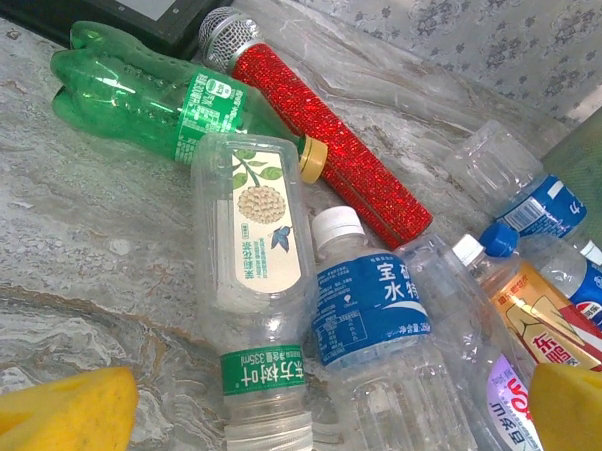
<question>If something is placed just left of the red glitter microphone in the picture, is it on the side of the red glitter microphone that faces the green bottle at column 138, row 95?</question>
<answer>yes</answer>
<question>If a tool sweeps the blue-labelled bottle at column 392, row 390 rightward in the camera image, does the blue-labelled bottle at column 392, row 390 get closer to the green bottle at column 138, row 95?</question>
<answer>no</answer>
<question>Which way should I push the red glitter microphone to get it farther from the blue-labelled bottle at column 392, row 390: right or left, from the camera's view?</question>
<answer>left</answer>
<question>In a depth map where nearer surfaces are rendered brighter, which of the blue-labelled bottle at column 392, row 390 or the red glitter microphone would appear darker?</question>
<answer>the red glitter microphone</answer>
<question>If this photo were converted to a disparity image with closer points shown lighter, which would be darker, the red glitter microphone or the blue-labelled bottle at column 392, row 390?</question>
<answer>the red glitter microphone</answer>
